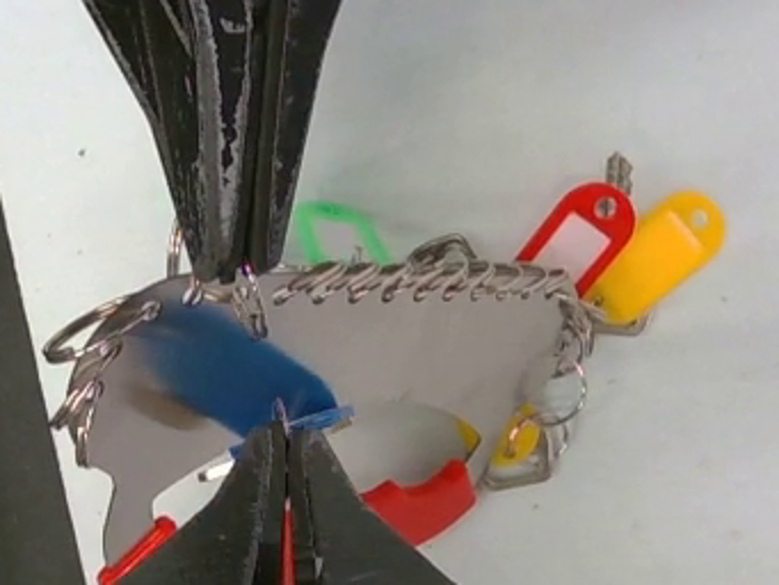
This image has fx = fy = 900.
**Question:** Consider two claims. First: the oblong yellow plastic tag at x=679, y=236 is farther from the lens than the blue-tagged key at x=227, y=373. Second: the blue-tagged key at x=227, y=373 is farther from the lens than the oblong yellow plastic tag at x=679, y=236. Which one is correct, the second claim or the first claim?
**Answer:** the first claim

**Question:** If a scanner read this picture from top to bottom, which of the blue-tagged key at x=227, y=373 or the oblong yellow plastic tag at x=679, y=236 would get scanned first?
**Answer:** the oblong yellow plastic tag

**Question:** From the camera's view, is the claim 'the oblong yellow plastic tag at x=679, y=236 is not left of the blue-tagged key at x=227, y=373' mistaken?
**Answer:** no

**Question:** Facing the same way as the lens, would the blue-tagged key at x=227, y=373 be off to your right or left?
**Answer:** left

